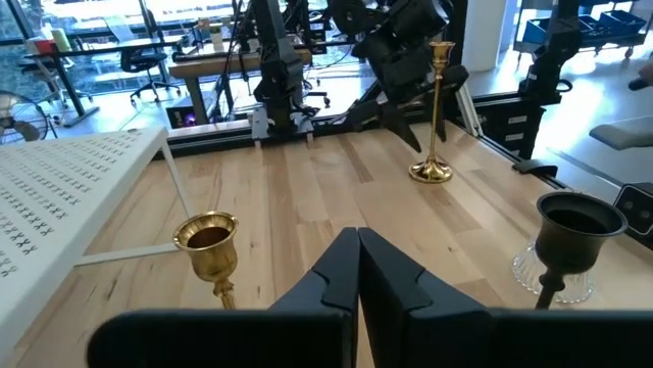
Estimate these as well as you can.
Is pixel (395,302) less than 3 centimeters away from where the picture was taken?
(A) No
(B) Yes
(A) No
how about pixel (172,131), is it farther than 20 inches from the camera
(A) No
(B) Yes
(B) Yes
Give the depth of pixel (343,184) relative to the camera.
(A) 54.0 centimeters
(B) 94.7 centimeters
(A) 54.0 centimeters
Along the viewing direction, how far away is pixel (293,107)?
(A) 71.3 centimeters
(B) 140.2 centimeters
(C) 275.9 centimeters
(A) 71.3 centimeters
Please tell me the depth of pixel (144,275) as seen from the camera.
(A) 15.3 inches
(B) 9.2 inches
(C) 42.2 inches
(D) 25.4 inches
(A) 15.3 inches
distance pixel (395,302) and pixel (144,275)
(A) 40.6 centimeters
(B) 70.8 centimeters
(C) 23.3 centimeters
(A) 40.6 centimeters
